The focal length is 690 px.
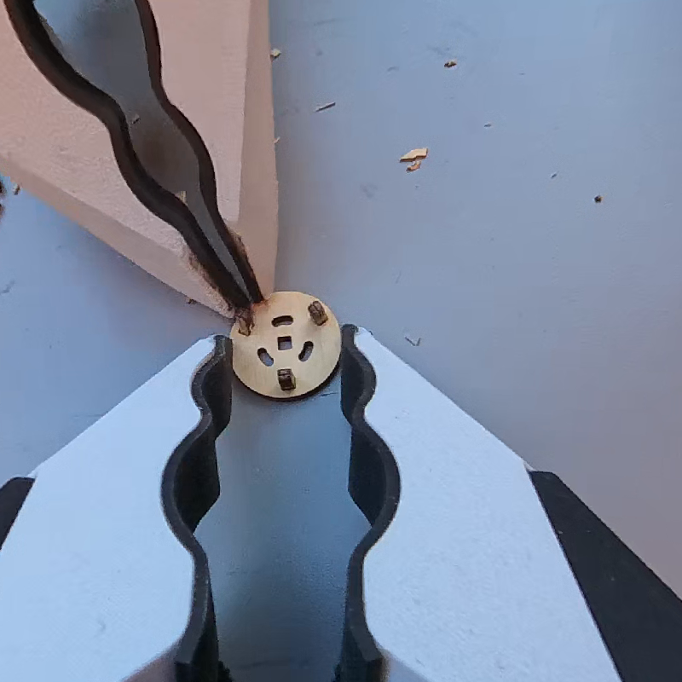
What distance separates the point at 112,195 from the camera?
0.424 ft

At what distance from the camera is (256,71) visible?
130 mm

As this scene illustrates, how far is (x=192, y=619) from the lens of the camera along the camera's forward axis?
71 mm

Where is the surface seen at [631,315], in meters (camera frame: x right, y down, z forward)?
(0.061, -0.004, 0.154)

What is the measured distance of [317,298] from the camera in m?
0.159

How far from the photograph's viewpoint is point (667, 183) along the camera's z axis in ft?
0.542

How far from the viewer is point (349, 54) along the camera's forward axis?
187 mm

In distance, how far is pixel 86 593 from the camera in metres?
0.073

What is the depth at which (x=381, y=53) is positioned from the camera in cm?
18.6

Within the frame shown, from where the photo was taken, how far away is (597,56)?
179 millimetres
